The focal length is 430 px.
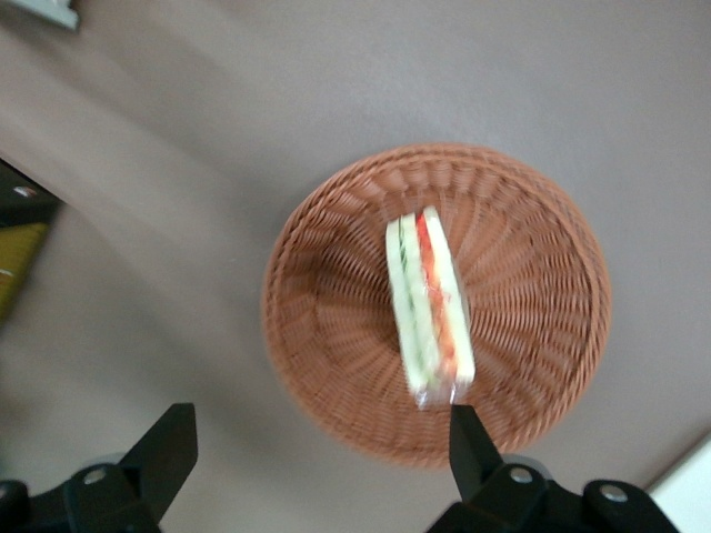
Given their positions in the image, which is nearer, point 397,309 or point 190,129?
point 397,309

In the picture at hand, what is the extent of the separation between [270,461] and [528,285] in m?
0.330

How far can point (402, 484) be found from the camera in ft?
1.542

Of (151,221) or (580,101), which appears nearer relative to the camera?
(580,101)

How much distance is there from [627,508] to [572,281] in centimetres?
30.4

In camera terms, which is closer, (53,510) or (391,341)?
(53,510)

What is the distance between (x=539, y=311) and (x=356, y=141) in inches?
9.05

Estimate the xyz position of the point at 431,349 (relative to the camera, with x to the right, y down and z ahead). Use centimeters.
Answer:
(5.2, 5.4, 30.4)

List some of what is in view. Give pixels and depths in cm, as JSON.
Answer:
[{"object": "basket", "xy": [334, 321], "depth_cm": 41.7}, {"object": "sandwich", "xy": [431, 305], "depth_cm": 31.9}]

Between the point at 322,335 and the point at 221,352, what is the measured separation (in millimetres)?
112

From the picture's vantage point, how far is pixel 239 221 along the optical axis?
0.413 metres

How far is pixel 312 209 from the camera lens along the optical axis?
0.348 meters

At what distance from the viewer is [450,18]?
359mm

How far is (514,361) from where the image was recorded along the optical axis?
0.411 m

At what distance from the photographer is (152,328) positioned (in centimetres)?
44.7

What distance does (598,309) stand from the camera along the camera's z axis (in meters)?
0.348

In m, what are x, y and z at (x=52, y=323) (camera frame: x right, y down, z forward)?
(-0.325, 0.055, 0.454)

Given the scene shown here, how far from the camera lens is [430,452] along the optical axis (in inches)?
16.01
